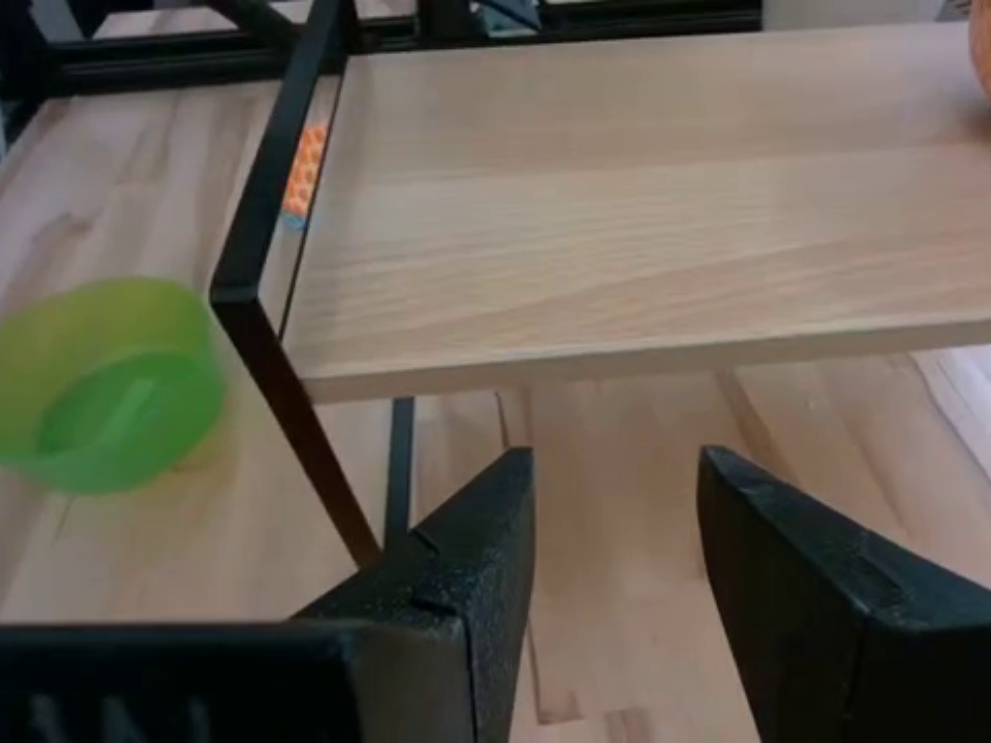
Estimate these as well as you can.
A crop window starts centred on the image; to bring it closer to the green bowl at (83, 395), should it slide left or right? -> left
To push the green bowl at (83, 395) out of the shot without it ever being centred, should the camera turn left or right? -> right
